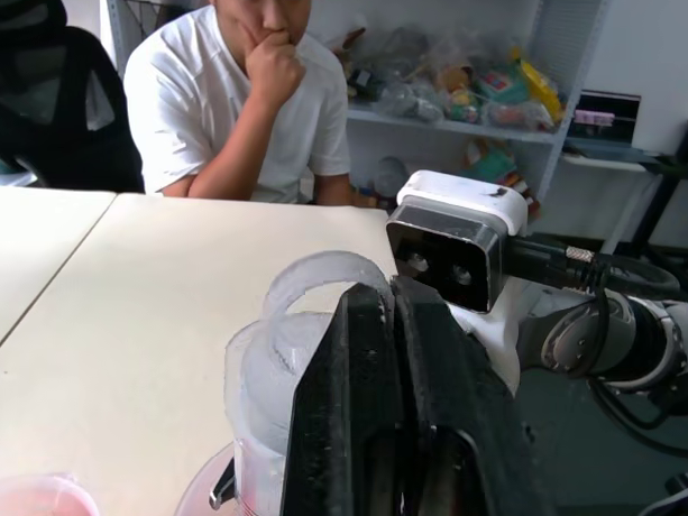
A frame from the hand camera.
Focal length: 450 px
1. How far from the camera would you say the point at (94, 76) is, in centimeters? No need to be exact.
Maybe 119 cm.
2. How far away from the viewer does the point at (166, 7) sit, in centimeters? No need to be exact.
Close to 135 cm.
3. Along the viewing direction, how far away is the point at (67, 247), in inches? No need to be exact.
It's about 19 in away.
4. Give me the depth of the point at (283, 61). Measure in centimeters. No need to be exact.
Roughly 71 cm from the viewpoint.
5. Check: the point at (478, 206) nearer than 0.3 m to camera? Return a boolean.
true
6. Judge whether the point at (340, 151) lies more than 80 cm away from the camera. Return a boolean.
true
